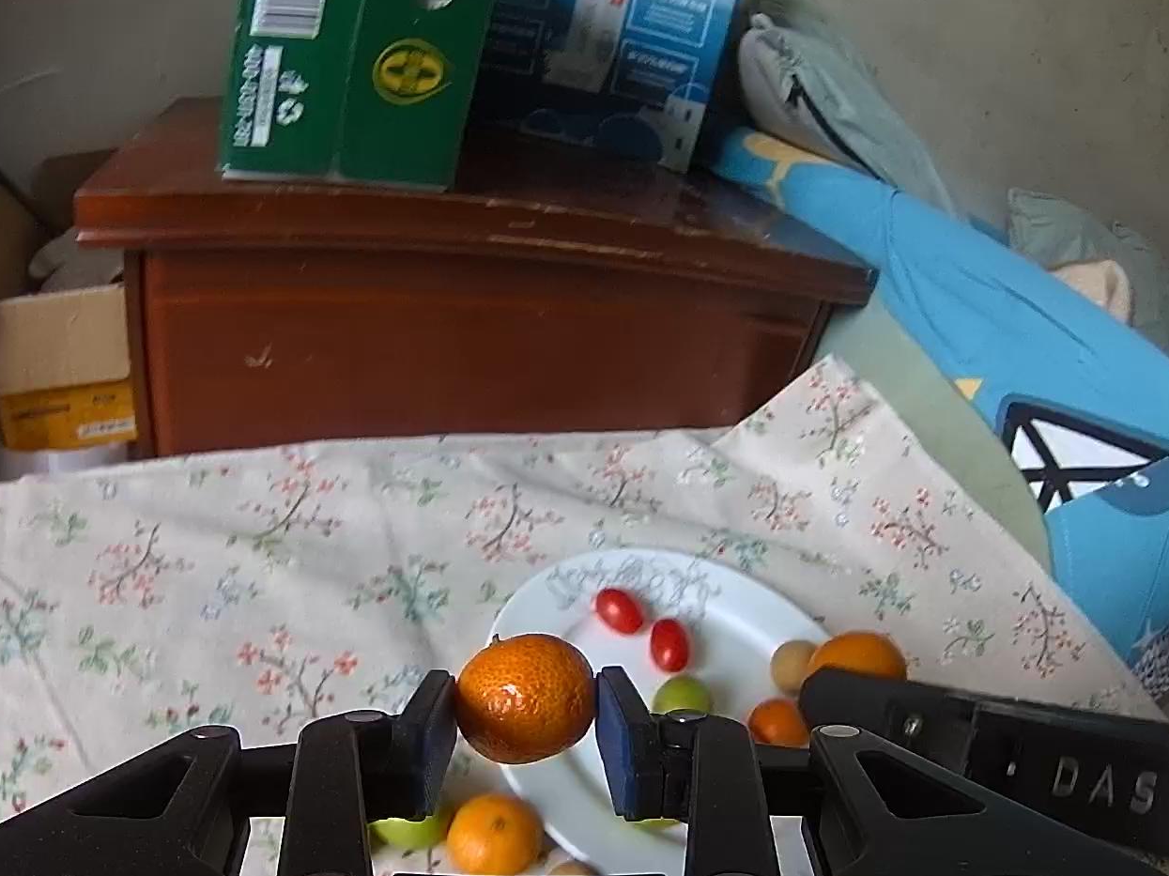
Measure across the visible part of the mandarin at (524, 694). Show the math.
True size ~ 2.8 cm
Edges: (520, 636), (530, 764)
Apparent size = sqrt((530 - 520)**2 + (764 - 636)**2) = 128 px
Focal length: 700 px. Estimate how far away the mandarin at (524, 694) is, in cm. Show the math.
Distance from the camera = focal length * true size / apparent size = 700 * 2.8 / 128 = 15.3 cm
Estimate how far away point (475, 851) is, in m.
0.229
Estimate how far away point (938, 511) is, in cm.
38.9
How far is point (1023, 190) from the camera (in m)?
0.857
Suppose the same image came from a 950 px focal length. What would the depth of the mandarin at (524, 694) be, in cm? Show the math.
Distance from the camera = focal length * true size / apparent size = 950 * 2.8 / 128 = 20.8 cm
